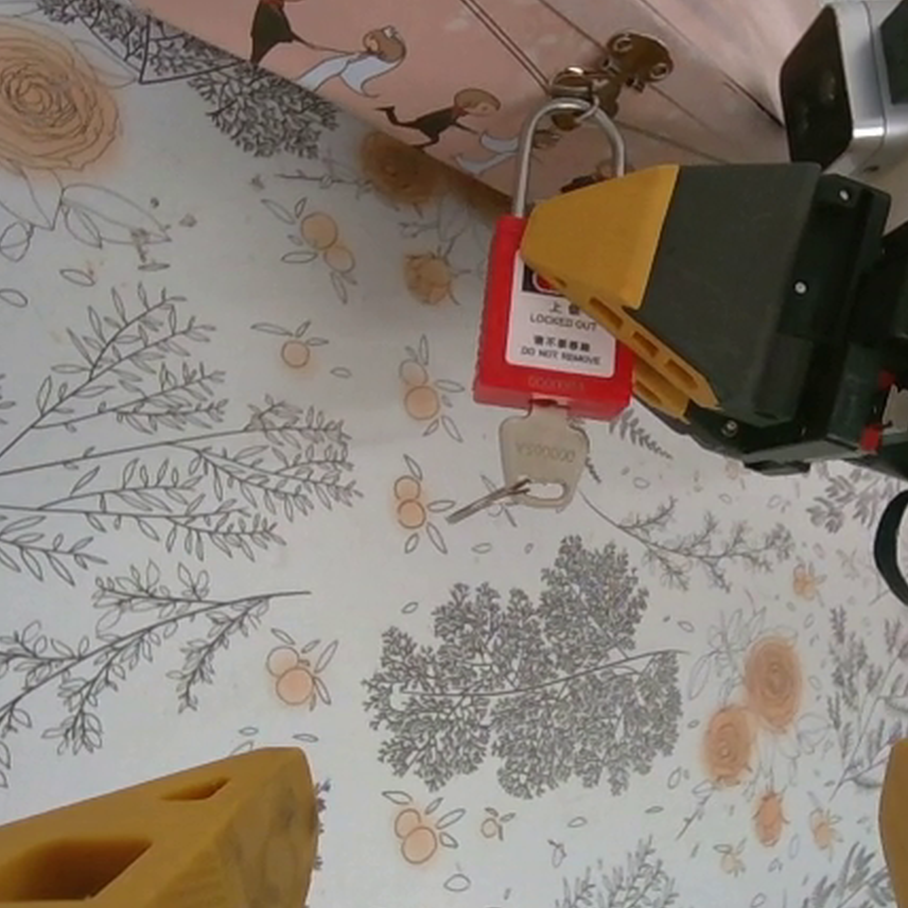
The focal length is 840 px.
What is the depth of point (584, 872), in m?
0.276
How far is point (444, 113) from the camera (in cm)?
23.4
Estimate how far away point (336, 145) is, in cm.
26.8
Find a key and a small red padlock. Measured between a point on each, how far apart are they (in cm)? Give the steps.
Key: pixel (537, 465), depth ≈ 20.6 cm
Small red padlock: pixel (550, 327), depth ≈ 20.7 cm
Offset across the image ≈ 3.4 cm
Depth offset = 20.7 − 20.6 = 0.1 cm
Distance = √(offset across the image² + depth offset²) = √(3.4² + 0.1²) = 3.4 cm
